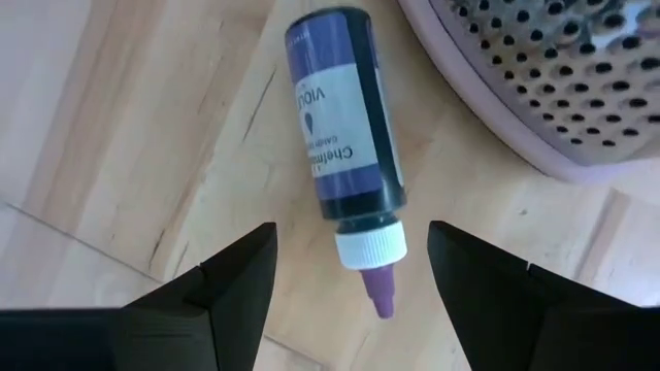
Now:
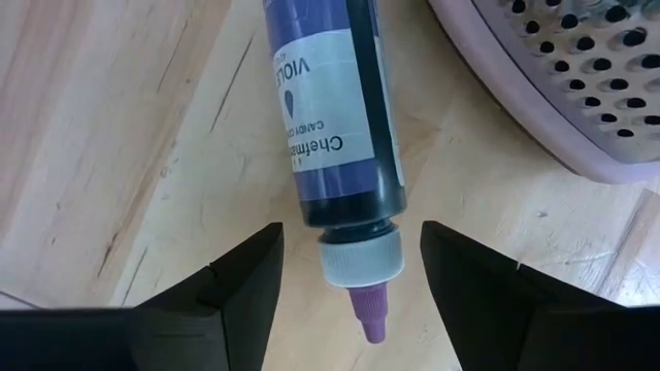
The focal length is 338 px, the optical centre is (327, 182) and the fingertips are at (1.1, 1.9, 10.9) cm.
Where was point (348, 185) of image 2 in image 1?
[358, 185]
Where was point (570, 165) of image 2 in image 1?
[540, 169]
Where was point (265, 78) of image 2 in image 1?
[286, 102]
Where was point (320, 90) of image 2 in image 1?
[333, 112]
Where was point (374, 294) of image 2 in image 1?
[382, 275]
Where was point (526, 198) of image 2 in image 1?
[508, 198]
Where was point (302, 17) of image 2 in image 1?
[318, 54]
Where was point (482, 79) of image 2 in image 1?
[463, 100]
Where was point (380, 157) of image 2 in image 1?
[382, 162]
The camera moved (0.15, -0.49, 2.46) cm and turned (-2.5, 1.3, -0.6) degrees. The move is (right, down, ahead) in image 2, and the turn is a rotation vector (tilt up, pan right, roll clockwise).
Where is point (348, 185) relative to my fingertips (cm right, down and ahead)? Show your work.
Same point in image 1: (358, 185)
Lens distortion: small
Corrected for the turn = (358, 185) rotated by (2.5, -1.3, 0.6) degrees = (350, 171)
Parallax in y = 171 - 185 = -14 px
Pixels from centre = 171 - 182 = -11 px
Depth = (focal length * move down - pixels from centre * move ahead) / parallax = (338 * (-0.49) - (-11) * 2.46) / (-14) = (-165.62 - (-27.06)) / (-14) = -138.56 / (-14) = 9.9 cm
Right of the camera = (x - centre x) * depth / focal length = (348 - 327) * 9.9 / 338 = 0.6 cm
Down from the camera = (y - centre y) * depth / focal length = (185 - 182) * 9.9 / 338 = 0.1 cm
Offset = (right, down, depth) - fingertips = (0.6, 0.1, 9.9) - (1.1, 1.9, 10.9) = (-0.5, -1.8, -1.0) cm
Would the fingertips close on that exact spot? no
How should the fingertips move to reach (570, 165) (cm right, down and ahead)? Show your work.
Same point in image 1: (540, 169)
Lens distortion: small
Corrected for the turn = (540, 169) rotated by (2.5, -1.3, 0.6) degrees = (530, 157)
Parallax in x = 530 - 570 = -40 px
Pixels from centre = 530 - 327 = 203 px
Depth = (focal length * move right - pixels from centre * move ahead) / parallax = (338 * 0.15 - 203 * 2.46) / (-40) = (50.7 - 499.38) / (-40) = -448.68 / (-40) = 11.2 cm
Right of the camera ≈ 8.2 cm
Down from the camera ≈ -0.6 cm
Offset = (right, down, depth) - fingertips = (8.2, -0.6, 11.2) - (1.1, 1.9, 10.9) = (7.1, -2.5, 0.3) cm
Would the fingertips close on that exact spot? no
